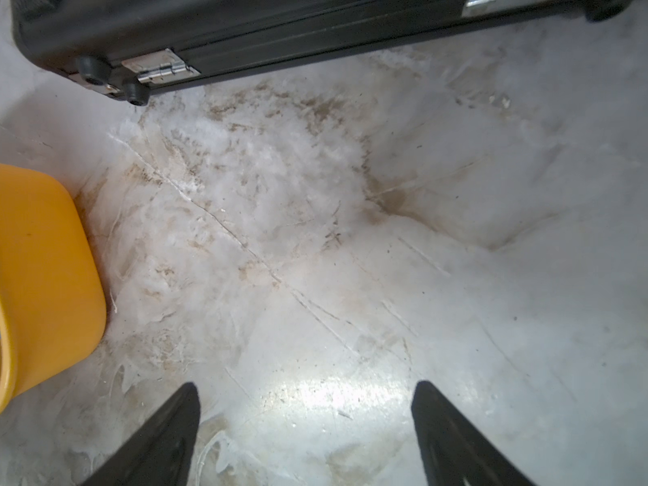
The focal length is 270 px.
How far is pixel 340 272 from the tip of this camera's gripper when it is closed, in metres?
0.071

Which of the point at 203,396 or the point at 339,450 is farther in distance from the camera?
the point at 203,396

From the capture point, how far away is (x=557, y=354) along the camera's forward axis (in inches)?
5.26

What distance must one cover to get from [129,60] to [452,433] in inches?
7.76

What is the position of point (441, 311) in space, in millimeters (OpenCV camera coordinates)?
(60, 33, 144)

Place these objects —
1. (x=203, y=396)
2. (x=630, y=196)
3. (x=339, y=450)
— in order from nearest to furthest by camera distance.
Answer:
(x=630, y=196), (x=339, y=450), (x=203, y=396)

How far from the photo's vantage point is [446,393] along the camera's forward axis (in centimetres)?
14.7

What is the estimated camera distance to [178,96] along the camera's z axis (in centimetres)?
17.4

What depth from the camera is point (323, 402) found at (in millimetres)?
164

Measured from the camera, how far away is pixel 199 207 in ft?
0.578

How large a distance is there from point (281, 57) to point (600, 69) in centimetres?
14.0

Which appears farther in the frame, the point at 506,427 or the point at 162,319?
the point at 162,319

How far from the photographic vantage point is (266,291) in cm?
16.9

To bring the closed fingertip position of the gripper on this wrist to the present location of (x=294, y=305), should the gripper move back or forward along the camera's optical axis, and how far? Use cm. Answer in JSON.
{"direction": "forward", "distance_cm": 6.9}

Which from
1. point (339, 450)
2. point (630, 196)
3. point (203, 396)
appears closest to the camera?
point (630, 196)

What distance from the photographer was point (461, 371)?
144 millimetres

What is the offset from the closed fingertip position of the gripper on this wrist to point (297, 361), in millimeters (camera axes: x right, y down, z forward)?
(-11, 17, 71)

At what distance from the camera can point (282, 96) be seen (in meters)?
0.157

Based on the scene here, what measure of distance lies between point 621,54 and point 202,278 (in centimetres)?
23.3

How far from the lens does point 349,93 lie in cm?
14.7

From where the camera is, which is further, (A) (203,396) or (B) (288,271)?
(A) (203,396)

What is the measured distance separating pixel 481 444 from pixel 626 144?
132 millimetres

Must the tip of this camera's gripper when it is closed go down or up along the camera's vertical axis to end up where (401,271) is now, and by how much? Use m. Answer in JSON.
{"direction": "up", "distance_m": 0.036}

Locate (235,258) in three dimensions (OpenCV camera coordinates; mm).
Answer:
(-57, 9, 172)

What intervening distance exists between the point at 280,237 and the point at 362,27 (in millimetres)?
104

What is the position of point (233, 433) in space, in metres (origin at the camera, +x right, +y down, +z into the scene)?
(-0.062, 0.120, 0.182)

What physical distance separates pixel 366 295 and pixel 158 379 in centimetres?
16.7
